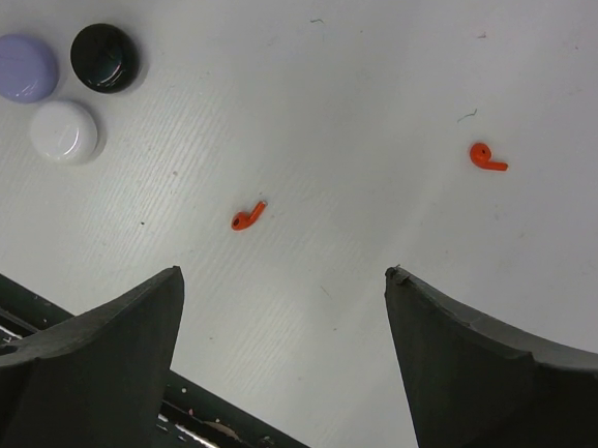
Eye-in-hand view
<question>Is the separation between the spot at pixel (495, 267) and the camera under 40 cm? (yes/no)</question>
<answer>Yes.</answer>
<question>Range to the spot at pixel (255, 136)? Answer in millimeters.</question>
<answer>316 mm from the camera.</answer>
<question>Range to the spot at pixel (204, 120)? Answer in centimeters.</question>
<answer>31.4 cm, roughly.</answer>
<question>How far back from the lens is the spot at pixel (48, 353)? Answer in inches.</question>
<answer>2.8 in or so.</answer>
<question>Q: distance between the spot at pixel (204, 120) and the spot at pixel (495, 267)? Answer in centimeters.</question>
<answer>Best guess: 26.2 cm.</answer>
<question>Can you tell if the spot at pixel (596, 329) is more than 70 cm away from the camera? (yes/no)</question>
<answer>No.</answer>
